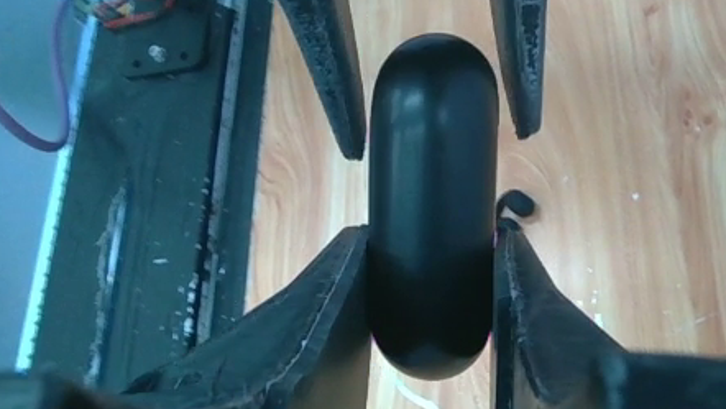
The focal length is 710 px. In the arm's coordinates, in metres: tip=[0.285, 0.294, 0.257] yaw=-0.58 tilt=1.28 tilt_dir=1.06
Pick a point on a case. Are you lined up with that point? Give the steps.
Case: pixel (432, 202)
Going straight down, the gripper lands at: (423, 250)
Gap right in the picture: about 0.009 m
Gap up in the picture: about 0.001 m
Picture right, in the arm's axes = (cos(yaw), sin(yaw)) = (cos(-0.58), sin(-0.58)) = (0.836, -0.548)
Picture up, in the arm's axes = (-sin(yaw), cos(yaw)) = (0.548, 0.836)
Move = gap right * picture right + gap up * picture up = 0.009 * (0.836, -0.548) + 0.001 * (0.548, 0.836) = (0.008, -0.004) m
Goal = tip + move = (0.285, 0.294) + (0.008, -0.004) = (0.293, 0.290) m
Length of the move = sqrt(0.008^2 + (-0.004)^2) = 0.009 m
Lined up (within 0.02 m)? 0.009 < 0.02, so yes
